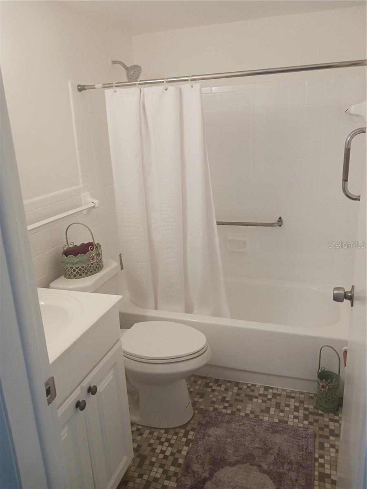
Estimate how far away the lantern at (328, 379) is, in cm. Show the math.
Endpoints: (330, 345), (327, 413)
Physical size ≈ 36.5 cm
Size in the image = √((330 − 327)² + (413 − 345)²) = 68 px
Focal length ≈ 380 px
Depth = focal length × physical size ÷ size in the image = 380 × 36.5 ÷ 68 = 204.0 cm
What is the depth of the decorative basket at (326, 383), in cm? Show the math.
Endpoints: (330, 345), (327, 413)
Physical size ≈ 36.4 cm
Size in the image = √((330 − 327)² + (413 − 345)²) = 68 px
Depth = focal length × physical size ÷ size in the image = 380 × 36.4 ÷ 68 = 203.4 cm
